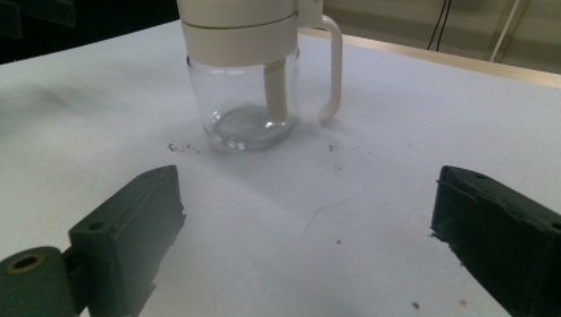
The camera sees pixel (191, 24) at a depth of 7 inches.
In camera coordinates, pixel (129, 81) has a depth of 14 inches.
The z-distance from the camera to pixel (388, 23) is 55 inches.
Depth-wise, of pixel (273, 194) and pixel (263, 289), the nearer is pixel (263, 289).
Of pixel (491, 278) and pixel (353, 196), the lower depth value goes to pixel (491, 278).
The 3D distance between pixel (129, 81) and pixel (191, 24) comes to 8 inches.
